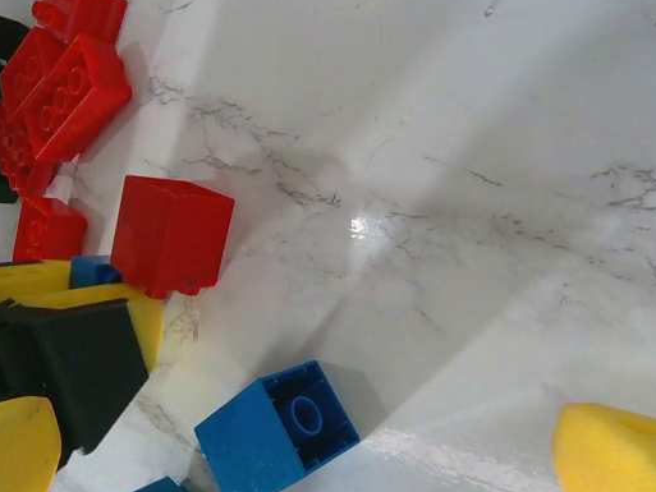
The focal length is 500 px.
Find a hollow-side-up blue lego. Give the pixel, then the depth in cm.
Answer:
(279, 435), 15.1 cm

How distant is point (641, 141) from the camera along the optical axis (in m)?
0.13

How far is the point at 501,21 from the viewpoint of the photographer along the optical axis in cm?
14.3

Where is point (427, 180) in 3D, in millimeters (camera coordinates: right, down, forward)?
(31, -20, 157)

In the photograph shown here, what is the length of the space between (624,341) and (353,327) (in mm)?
79

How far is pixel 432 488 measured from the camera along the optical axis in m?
0.16

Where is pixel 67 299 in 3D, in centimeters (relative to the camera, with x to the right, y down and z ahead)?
(-9.6, 2.0, 18.0)

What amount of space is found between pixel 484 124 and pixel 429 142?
17 mm

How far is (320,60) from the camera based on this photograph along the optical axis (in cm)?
17.9

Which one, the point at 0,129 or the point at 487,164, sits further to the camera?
the point at 0,129

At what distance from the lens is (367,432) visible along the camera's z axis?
170 mm

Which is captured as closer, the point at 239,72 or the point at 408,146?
the point at 408,146

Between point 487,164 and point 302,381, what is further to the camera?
point 302,381

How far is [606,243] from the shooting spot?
0.13 metres

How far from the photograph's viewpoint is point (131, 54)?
0.24 m

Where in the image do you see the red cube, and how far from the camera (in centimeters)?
(169,233), 18.2 centimeters

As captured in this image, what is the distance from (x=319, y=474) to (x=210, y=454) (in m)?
0.04

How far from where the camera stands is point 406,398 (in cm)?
16.2
